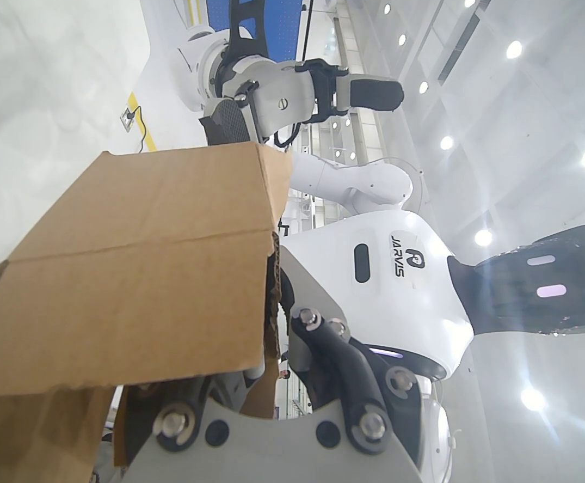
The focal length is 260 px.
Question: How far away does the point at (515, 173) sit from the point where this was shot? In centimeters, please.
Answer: Around 316.6cm

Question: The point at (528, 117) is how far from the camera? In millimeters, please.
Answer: Around 3036mm

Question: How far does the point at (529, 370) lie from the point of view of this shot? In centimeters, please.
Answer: Around 274.6cm

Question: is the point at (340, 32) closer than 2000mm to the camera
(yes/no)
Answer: No

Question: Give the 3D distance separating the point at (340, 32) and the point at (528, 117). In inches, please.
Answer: Around 189.2in

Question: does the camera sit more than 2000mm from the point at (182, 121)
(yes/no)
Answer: Yes

